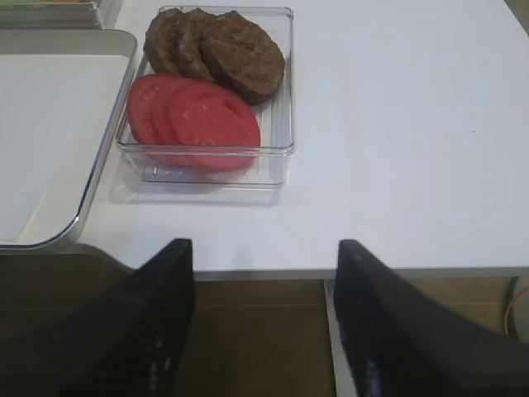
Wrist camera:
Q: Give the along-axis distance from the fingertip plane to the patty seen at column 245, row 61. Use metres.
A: 0.265 metres
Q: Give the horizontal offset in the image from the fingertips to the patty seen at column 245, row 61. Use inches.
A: Left 0.7 inches
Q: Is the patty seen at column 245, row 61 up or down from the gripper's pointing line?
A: Up
